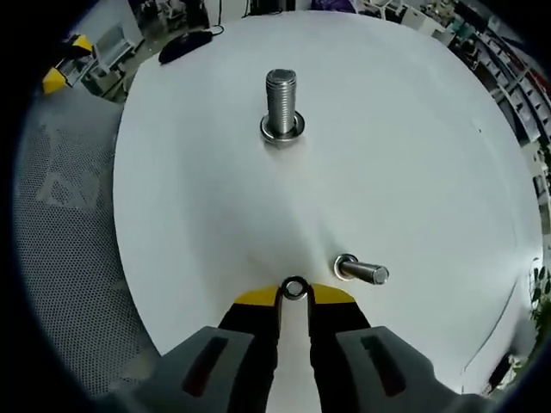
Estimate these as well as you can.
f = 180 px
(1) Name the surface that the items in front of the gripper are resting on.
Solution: A white tabletop
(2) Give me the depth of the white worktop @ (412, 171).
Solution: 14.9 cm
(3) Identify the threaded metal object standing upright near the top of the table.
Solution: It is a silver metal bolt standing on its head.
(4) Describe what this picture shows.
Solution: A gripper with yellow-and-black fingers holds a small round metal piece over a white table with two metal bolts on it, in a cluttered room.
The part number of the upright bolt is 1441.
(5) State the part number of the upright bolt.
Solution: 1441
